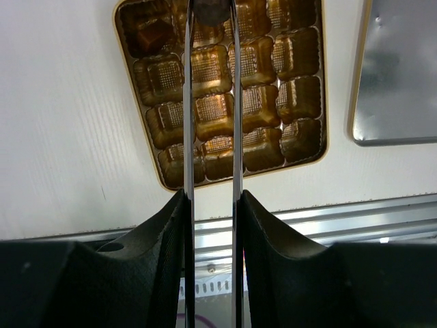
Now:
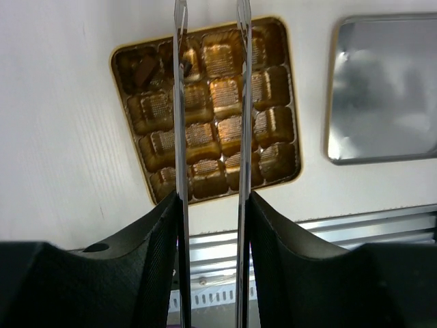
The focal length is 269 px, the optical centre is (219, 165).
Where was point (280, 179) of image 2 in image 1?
[301, 159]
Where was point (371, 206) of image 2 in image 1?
[393, 192]
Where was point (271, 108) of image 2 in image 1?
[293, 80]
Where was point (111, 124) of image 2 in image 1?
[114, 95]
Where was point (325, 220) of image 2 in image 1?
[343, 206]
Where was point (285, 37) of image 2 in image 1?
out of view
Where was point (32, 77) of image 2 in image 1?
[23, 38]
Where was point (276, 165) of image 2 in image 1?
[296, 145]
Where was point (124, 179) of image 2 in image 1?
[128, 157]
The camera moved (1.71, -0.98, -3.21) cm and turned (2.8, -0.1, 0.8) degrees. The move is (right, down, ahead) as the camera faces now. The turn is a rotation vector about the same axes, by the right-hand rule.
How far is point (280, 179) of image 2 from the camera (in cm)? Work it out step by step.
In image 1: (301, 159)
Lens distortion: small
With the camera's turn undone = (301, 159) rotated by (-2.8, 0.1, -0.8) degrees = (302, 171)
Disparity in x = 302 - 280 = 22 px
Pixels from centre = 302 - 219 = 83 px
Depth = (focal length * move right - pixels from centre * move ahead) / disparity = (269 * 1.71 - 83 * (-3.21)) / 22 = (459.99 - (-266.43)) / 22 = 726.42 / 22 = 33.0 cm
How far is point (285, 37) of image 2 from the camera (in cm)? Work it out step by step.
In image 1: out of view, so can't triangulate
Depth by eye: about 26.8 cm
